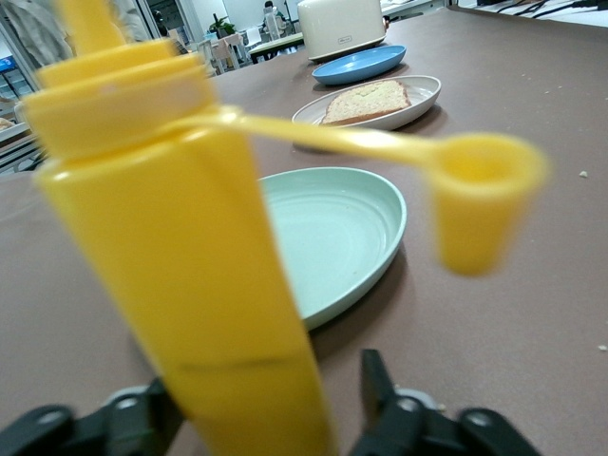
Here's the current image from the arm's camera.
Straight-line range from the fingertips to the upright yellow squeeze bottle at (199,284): 9.6 centimetres.
